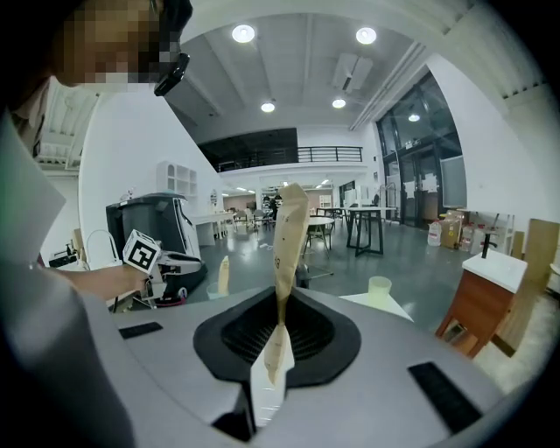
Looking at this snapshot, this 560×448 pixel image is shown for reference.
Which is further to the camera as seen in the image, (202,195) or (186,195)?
(202,195)

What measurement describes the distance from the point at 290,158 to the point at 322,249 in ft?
18.10

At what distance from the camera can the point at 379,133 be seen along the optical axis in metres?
4.41

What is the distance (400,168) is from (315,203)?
22.452 ft

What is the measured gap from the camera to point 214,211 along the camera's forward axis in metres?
3.96

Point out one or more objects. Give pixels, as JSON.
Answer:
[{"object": "tan paper packet", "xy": [286, 255]}]

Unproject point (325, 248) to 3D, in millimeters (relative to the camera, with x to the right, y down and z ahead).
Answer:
(810, 518, 2405)

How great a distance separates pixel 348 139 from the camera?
18.715ft

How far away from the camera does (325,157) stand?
5976mm

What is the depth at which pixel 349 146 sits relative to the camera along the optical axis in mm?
5671

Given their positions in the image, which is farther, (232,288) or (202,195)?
(202,195)

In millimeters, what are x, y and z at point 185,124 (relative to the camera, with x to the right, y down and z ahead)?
(-5323, -5317, 5276)

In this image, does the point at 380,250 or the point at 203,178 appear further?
the point at 203,178

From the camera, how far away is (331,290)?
47.23 inches

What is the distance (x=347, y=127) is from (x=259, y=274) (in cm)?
773.0

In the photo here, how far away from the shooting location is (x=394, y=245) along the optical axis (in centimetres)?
215.3

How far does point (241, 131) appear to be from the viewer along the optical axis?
5.81 metres

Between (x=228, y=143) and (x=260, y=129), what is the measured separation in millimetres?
2395
